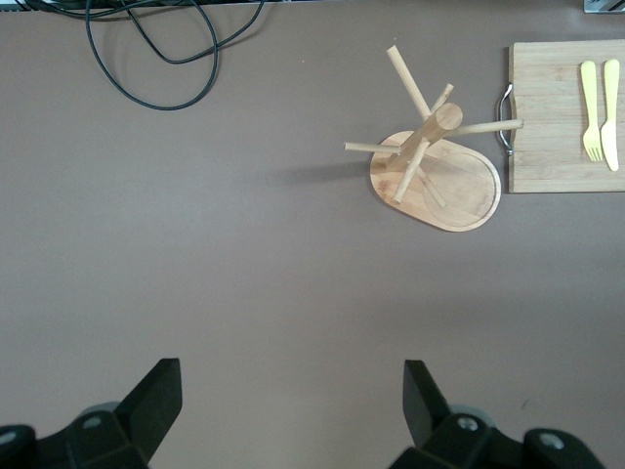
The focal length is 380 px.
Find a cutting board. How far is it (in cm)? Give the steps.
Pixel: (550, 161)
Opposite edges: (566, 42), (566, 191)
Size in pixels = 191 − 42 = 149 px
True size ≈ 23.8 cm
Depth = focal length × true size ÷ size in pixels = 380 × 23.8 ÷ 149 = 60.7 cm
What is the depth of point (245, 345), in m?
0.65
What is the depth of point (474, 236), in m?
0.63
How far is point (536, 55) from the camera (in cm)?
60.2
